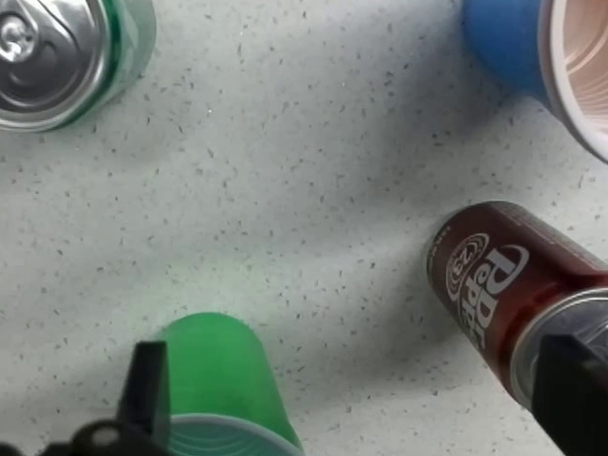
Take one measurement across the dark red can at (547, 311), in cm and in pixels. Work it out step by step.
Real span ≈ 5.8 cm
Opposite edges: (500, 382), (588, 251)
Apparent span = √((588 − 500)² + (382 − 251)²) = 158 px
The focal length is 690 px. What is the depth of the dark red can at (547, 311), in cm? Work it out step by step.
Distance from the camera = focal length × real span / apparent span = 690 × 5.8 / 158 = 25.3 cm
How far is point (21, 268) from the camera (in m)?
0.337
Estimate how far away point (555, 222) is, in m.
0.323
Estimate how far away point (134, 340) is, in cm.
35.0
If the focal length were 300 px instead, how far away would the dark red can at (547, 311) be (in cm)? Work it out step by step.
Distance from the camera = focal length × real span / apparent span = 300 × 5.8 / 158 = 11.0 cm
